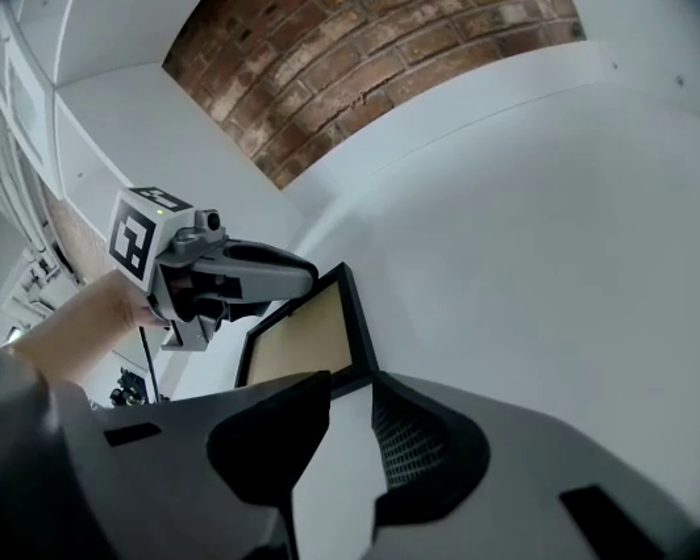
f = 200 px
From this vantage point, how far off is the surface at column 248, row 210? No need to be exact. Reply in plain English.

It's 32 centimetres away.

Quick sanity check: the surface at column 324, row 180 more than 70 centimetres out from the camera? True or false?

false

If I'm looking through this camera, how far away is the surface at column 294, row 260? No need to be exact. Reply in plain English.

I'd say 19 centimetres.

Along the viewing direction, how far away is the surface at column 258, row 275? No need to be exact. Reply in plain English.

Maybe 16 centimetres.

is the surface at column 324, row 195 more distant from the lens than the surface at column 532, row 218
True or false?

true

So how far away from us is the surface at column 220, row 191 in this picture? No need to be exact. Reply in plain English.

The depth is 28 centimetres.

